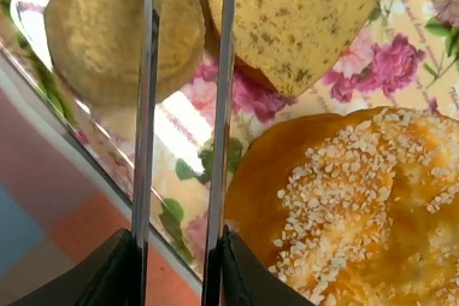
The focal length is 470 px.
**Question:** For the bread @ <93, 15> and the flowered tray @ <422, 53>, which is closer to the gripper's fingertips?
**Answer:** the bread

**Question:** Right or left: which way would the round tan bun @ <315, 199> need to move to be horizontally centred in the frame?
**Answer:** left

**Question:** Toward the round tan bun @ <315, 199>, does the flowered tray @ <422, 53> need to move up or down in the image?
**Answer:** down

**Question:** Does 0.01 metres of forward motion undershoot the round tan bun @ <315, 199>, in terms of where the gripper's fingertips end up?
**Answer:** yep

